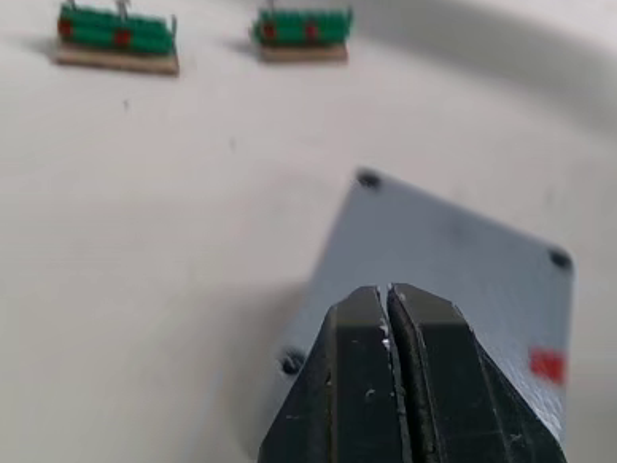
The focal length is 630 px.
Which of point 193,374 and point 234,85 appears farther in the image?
point 234,85

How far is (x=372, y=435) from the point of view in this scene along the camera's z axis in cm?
6.3

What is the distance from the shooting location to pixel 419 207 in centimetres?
18.0

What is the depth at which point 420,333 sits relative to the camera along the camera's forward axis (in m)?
0.074

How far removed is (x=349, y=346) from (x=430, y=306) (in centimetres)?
1.3

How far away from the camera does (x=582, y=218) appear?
269mm

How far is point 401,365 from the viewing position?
74 mm

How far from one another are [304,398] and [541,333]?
0.113m

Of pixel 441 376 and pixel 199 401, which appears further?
pixel 199 401

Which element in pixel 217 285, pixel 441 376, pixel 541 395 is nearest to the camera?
pixel 441 376

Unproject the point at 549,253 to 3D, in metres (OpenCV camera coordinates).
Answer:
(0.072, 0.007, 0.183)

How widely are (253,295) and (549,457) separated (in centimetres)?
14.8

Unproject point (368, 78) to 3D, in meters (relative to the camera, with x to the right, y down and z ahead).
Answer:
(0.028, -0.071, 0.293)

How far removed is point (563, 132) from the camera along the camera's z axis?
30.7 centimetres

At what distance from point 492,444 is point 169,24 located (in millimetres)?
258

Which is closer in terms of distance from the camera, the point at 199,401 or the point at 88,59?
the point at 199,401

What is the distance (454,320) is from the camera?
0.249 feet

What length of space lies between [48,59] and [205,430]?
0.163 m

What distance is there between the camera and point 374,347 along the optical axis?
7.3 centimetres

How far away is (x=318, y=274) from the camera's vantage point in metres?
0.154

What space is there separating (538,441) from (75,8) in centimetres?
25.8

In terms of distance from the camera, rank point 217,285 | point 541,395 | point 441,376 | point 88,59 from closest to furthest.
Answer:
point 441,376 → point 541,395 → point 217,285 → point 88,59

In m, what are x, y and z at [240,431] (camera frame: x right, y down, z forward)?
(-0.019, 0.057, 0.175)
